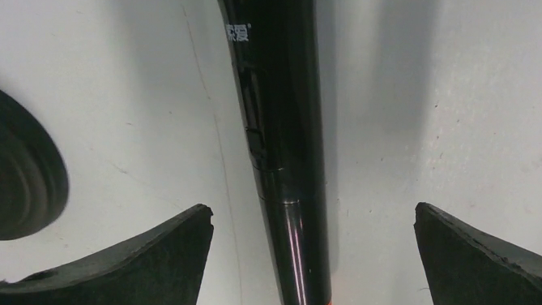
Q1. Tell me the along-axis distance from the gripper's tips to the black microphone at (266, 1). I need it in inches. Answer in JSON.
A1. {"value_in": 1.7}

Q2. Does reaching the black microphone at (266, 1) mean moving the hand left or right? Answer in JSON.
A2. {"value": "left"}

